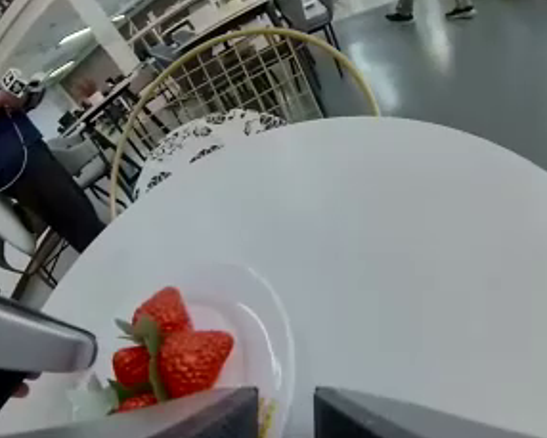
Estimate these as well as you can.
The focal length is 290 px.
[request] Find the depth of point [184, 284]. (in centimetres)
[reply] 21 cm
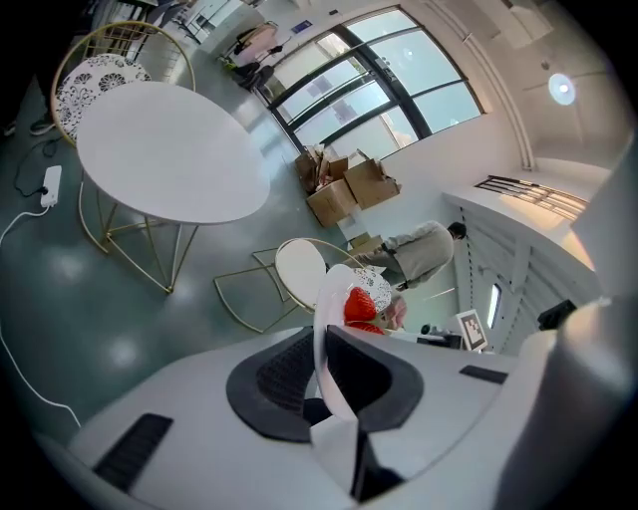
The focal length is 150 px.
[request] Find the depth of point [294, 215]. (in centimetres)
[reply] 183 cm
